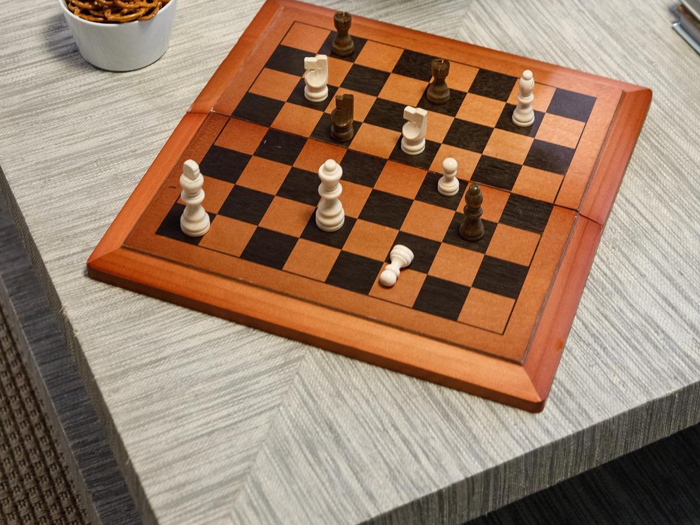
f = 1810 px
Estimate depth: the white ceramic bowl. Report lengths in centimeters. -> Around 167 cm
